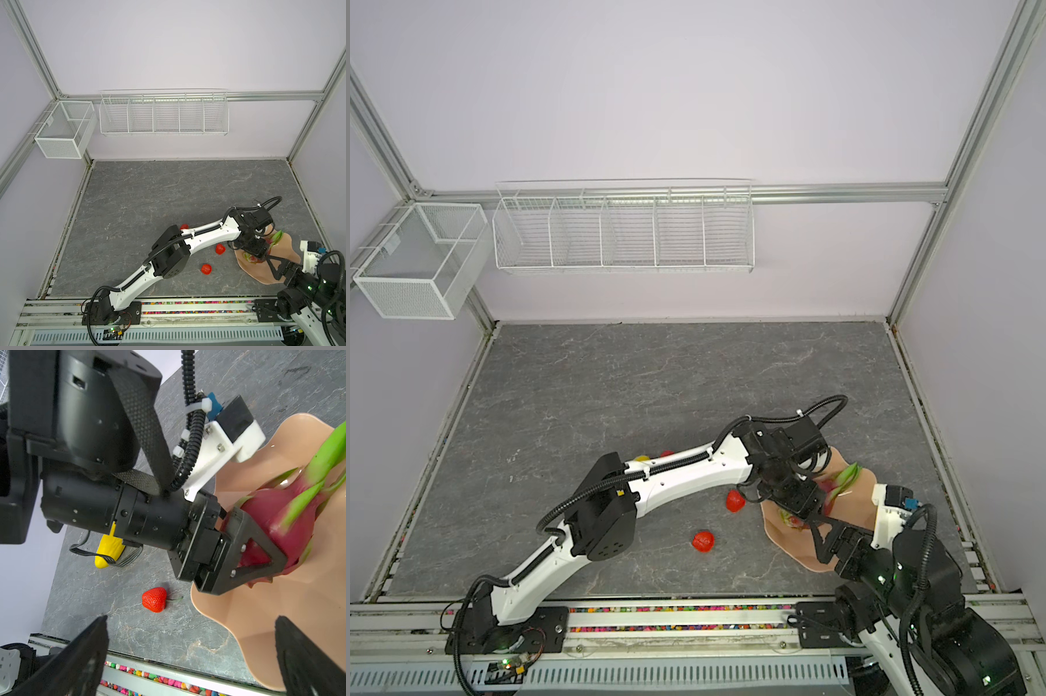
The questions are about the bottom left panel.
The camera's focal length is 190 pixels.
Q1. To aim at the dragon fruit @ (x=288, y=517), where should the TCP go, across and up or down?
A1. 8.8 centimetres right, then 1.1 centimetres up

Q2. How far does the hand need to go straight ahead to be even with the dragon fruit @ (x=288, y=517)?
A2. roughly 9.0 centimetres

